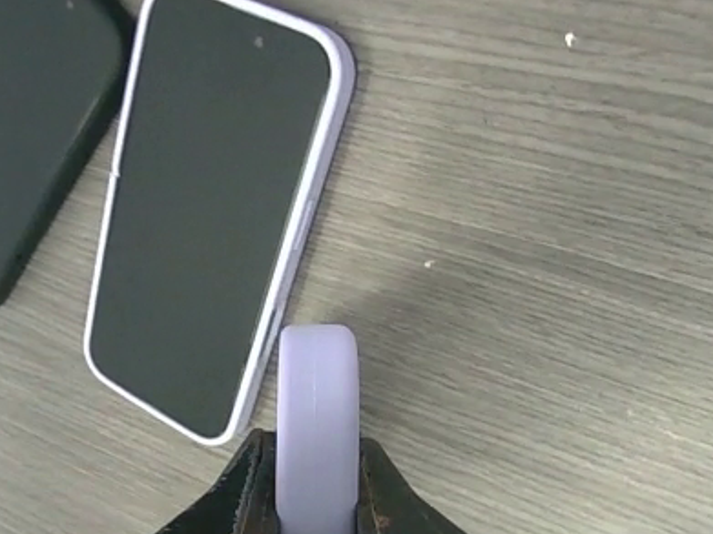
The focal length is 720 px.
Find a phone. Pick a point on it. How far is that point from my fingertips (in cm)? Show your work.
Where the fingertips would meet: pixel (313, 452), depth ≈ 14.9 cm
Phone: pixel (237, 86), depth ≈ 22.0 cm
Forward = object depth − fingertip depth = 22.0 − 14.9 = 7.1 cm
Right of the fingertips ≈ -2.5 cm
Down from the fingertips ≈ -10.4 cm
Straight-line distance = √(forward² + right² + down²) = √(7.1² + (-2.5)² + (-10.4)²) = 12.8 cm
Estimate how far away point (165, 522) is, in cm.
31.1
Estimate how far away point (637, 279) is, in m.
0.197
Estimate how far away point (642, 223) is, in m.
0.192
